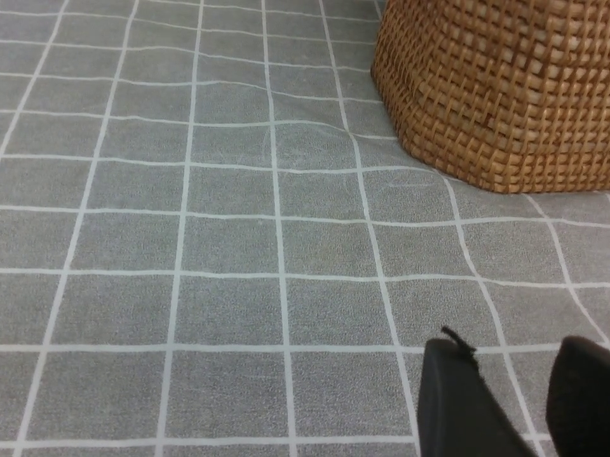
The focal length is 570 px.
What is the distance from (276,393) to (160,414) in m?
0.044

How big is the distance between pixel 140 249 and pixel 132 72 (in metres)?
0.159

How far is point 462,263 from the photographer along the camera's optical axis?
0.934ft

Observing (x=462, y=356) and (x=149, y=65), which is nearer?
(x=462, y=356)

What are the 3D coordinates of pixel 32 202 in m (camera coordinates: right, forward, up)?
(-0.131, 0.273, 0.013)

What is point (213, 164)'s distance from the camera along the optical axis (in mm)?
313

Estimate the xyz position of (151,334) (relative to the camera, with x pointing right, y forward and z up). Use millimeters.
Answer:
(-62, 231, -43)

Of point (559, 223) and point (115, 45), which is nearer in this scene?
point (559, 223)

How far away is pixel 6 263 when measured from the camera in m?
0.246

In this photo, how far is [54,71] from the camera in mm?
357

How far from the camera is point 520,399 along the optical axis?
23.4cm

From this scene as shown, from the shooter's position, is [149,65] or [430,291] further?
[149,65]

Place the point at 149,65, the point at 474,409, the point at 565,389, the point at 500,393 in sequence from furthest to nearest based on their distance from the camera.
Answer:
the point at 149,65 > the point at 500,393 > the point at 565,389 > the point at 474,409

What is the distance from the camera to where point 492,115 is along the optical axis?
30.5 centimetres

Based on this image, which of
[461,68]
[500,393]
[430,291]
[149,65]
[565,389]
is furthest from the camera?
[149,65]

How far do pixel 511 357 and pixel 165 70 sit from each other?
272mm

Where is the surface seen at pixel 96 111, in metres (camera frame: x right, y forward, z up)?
(-0.122, 0.334, 0.069)

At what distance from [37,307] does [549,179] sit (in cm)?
26.9

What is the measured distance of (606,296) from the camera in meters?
0.282

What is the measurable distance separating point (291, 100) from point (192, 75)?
2.68 inches

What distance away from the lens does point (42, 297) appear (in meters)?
0.236

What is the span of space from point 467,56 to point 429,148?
0.056 metres

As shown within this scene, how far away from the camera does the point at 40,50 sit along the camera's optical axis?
37.2 centimetres
